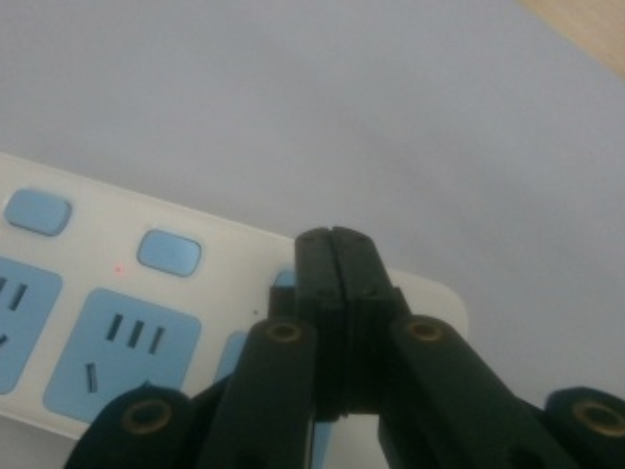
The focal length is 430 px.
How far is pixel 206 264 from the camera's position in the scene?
12.6cm

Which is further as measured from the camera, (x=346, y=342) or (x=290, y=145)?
(x=290, y=145)

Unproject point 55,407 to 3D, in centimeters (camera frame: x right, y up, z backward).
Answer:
(-6.8, -4.6, -10.9)

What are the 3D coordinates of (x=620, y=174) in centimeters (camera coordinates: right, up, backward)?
(13.3, 2.6, -18.9)

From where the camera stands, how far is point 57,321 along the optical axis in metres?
0.116

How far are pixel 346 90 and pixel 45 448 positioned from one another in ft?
0.572

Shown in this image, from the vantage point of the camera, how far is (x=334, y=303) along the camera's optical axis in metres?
0.079

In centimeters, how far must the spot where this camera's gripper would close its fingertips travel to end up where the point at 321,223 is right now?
5.5

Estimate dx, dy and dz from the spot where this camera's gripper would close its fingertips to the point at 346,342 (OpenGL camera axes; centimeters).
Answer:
(0.3, -1.4, 3.3)

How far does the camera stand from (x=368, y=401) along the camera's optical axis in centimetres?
8.1

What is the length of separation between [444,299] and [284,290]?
6.4 cm

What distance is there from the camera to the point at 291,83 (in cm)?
18.4

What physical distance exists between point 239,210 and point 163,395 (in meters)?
0.111

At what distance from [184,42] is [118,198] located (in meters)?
0.092

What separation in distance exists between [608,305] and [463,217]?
0.212 ft

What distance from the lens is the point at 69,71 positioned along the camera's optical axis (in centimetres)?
17.3

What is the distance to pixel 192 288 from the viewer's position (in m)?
0.123

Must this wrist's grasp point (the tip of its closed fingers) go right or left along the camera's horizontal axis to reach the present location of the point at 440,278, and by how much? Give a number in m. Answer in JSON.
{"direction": "right", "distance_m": 0.046}

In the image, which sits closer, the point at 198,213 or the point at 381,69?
the point at 198,213

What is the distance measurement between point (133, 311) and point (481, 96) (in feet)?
0.555

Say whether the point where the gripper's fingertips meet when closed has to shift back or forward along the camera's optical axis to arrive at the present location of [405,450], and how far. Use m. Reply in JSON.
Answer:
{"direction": "back", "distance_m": 0.046}

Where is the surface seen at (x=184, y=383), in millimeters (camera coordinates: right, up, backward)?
(-35, -41, -115)

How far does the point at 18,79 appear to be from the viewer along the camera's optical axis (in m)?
0.169

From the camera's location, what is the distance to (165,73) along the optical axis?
0.584 ft

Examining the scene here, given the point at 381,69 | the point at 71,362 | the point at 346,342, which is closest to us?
the point at 346,342

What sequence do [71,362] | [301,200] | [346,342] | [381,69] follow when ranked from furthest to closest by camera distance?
[381,69] → [301,200] → [71,362] → [346,342]

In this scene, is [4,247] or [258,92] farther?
[258,92]
